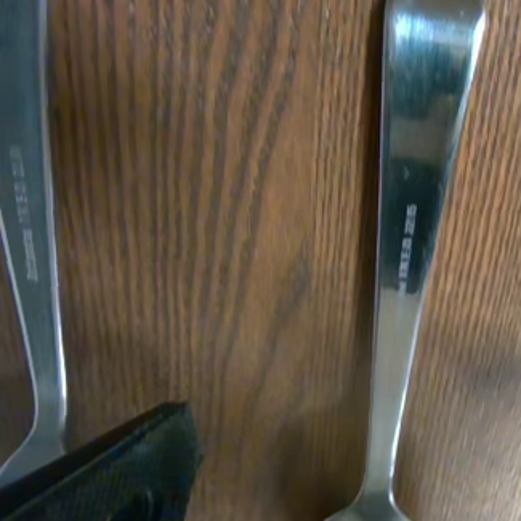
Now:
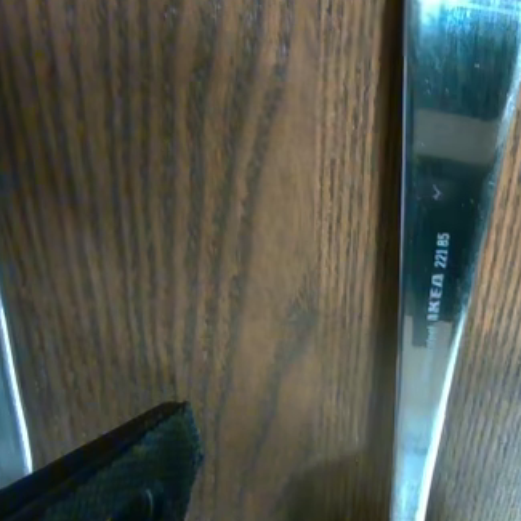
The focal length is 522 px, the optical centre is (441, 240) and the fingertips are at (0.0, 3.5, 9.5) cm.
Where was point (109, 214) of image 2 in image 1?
[147, 188]
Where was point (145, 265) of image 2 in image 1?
[172, 230]
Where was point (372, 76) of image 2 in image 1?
[359, 82]
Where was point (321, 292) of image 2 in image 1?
[315, 256]
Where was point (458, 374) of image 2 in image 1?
[425, 329]
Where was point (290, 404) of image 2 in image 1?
[286, 354]
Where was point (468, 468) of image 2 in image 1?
[435, 416]
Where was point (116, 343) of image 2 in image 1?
[143, 299]
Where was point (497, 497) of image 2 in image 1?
[460, 444]
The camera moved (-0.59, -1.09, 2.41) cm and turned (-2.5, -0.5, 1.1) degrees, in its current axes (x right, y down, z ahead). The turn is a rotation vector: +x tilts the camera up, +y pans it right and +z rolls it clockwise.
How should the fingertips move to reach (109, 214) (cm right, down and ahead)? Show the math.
Same point in image 1: (147, 188)
Lens distortion: small
Without the rotation = (147, 188) rotated by (2.5, 0.5, -1.1) degrees = (150, 171)
Shift in y = 171 - 214 = -43 px
Pixels from centre = 171 - 240 = -69 px
Depth = (focal length · move down - pixels from centre · move ahead) / shift = (522 · (-1.09) - (-69) · 2.41) / (-43) = (-568.98 - (-166.29)) / (-43) = -402.69 / (-43) = 9.4 cm
Right of the camera = (x - centre x) · depth / focal length = (109 - 441) · 9.4 / 522 = -6.0 cm
Down from the camera = (y - centre y) · depth / focal length = (214 - 240) · 9.4 / 522 = -0.5 cm
Offset = (right, down, depth) - fingertips = (-6.0, -0.5, 9.4) - (0.0, 3.5, 9.5) = (-6.0, -4.0, -0.1) cm
Would the fingertips close on that exact spot? no
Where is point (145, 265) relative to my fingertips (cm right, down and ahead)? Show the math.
Same point in image 1: (172, 230)
Lens distortion: small
Without the rotation = (172, 230) rotated by (2.5, 0.5, -1.1) degrees = (177, 212)
Shift in y = 212 - 265 = -53 px
Pixels from centre = 212 - 240 = -28 px
Depth = (focal length · move down - pixels from centre · move ahead) / shift = (522 · (-1.09) - (-28) · 2.41) / (-53) = (-568.98 - (-67.48)) / (-53) = -501.5 / (-53) = 9.5 cm
Right of the camera = (x - centre x) · depth / focal length = (145 - 441) · 9.5 / 522 = -5.4 cm
Down from the camera = (y - centre y) · depth / focal length = (265 - 240) · 9.5 / 522 = 0.5 cm
Offset = (right, down, depth) - fingertips = (-5.4, 0.5, 9.5) - (0.0, 3.5, 9.5) = (-5.4, -3.0, 0.0) cm
Would the fingertips close on that exact spot? no
